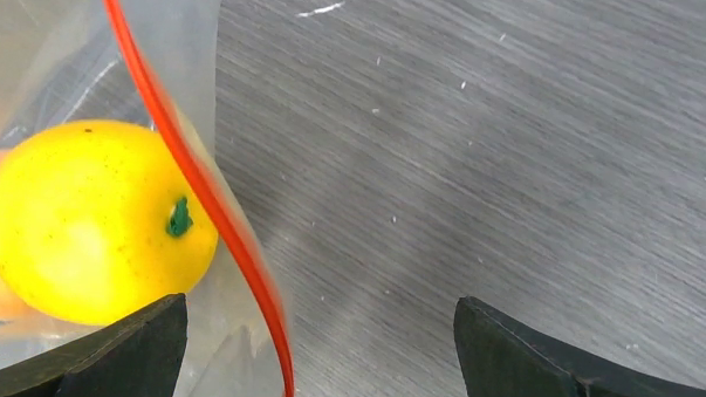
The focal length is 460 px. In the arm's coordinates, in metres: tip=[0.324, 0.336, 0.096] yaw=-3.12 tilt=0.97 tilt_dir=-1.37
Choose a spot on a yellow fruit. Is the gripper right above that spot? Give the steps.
Yellow fruit: at (95, 225)
Going straight down, the gripper lands at: (360, 299)
Offset right in the picture: about -0.072 m
Offset up in the picture: about 0.027 m
Picture right, in the arm's axes = (cos(yaw), sin(yaw)) = (cos(-3.12), sin(-3.12)) = (-1.000, -0.022)
Picture up, in the arm's axes = (-sin(yaw), cos(yaw)) = (0.022, -1.000)
Move = offset right * picture right + offset up * picture up = -0.072 * (-1.000, -0.022) + 0.027 * (0.022, -1.000) = (0.073, -0.025) m
Target = tip + move = (0.324, 0.336) + (0.073, -0.025) = (0.397, 0.311) m
Distance to move = sqrt(0.073^2 + (-0.025)^2) = 0.077 m
Lined up (within 0.02 m)? 0.077 >= 0.02, so no
